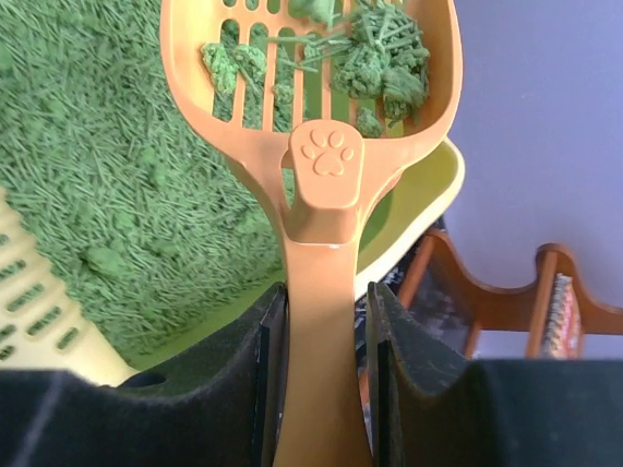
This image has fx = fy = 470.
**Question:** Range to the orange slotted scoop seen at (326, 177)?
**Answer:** 4.7in

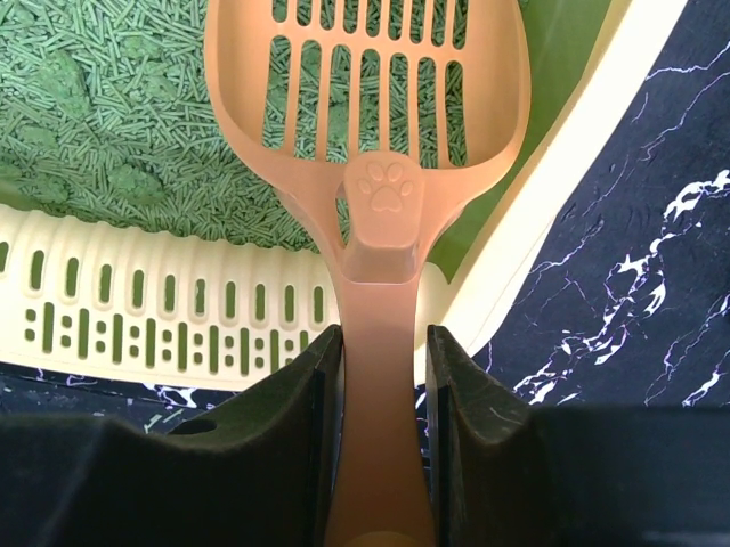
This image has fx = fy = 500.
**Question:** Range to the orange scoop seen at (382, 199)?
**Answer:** 4.7in

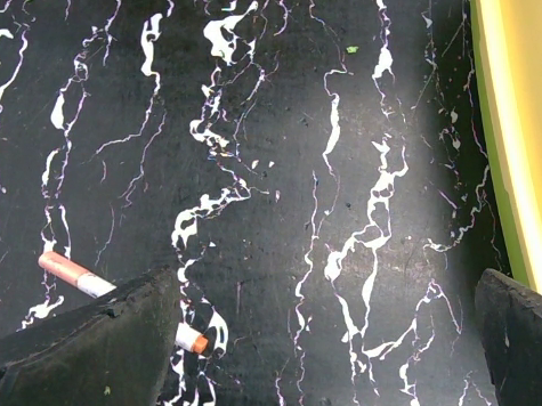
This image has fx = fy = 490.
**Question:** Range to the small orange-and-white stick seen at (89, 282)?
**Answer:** 13.3in

